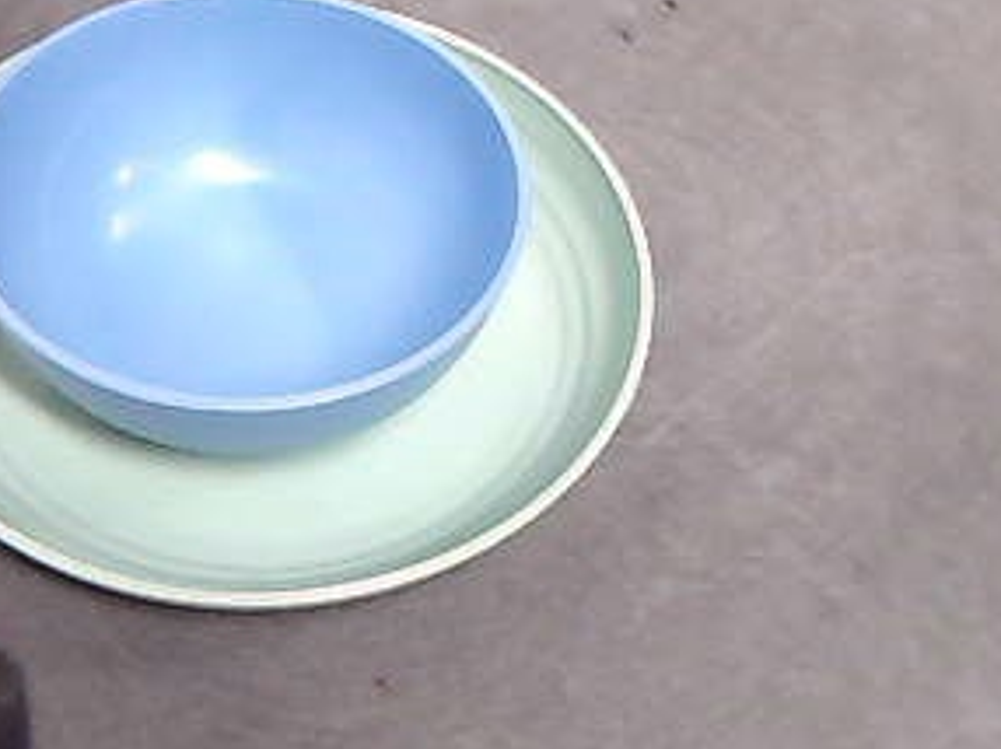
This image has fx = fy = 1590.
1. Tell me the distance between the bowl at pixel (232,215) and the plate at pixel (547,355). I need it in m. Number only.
0.097
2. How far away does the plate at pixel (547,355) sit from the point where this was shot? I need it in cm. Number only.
43.1
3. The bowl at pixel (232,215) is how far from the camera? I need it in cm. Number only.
44.1
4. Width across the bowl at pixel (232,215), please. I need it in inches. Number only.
5.2
